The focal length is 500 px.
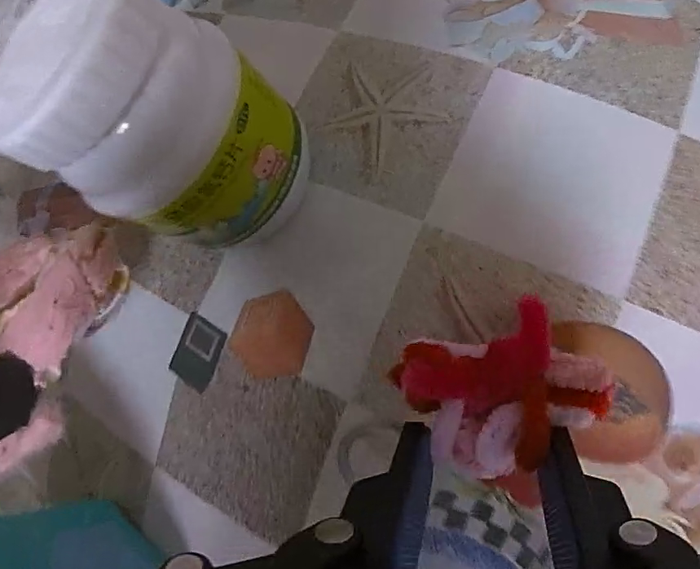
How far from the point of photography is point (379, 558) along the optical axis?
7.4cm

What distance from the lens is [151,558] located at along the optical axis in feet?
0.547

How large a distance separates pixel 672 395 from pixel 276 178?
5.37 inches

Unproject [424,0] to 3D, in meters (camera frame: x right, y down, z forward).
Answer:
(0.023, -0.111, 0.173)

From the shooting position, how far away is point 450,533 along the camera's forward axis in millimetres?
140

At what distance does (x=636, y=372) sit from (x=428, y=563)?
0.089m

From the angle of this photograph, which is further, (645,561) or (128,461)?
(128,461)

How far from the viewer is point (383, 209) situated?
0.536 ft

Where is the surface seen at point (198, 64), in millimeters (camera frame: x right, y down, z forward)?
(-39, -52, 109)

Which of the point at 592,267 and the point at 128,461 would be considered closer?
the point at 592,267

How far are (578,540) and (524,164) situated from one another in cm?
11.6

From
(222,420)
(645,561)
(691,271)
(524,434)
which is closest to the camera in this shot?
(645,561)

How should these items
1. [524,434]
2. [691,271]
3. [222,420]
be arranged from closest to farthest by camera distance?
[524,434] → [691,271] → [222,420]

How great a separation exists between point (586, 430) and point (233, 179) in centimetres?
12.4

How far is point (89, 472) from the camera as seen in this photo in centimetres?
19.5

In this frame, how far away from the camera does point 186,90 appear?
0.108 metres

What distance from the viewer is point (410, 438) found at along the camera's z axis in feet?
0.356

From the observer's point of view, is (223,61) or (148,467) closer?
(223,61)

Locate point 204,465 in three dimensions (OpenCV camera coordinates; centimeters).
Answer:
(-5.7, 6.5, 17.3)

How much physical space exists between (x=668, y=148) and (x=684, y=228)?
2.8cm

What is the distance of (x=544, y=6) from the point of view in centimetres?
15.6

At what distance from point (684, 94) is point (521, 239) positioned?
3.12 inches

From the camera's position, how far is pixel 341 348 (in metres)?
0.161
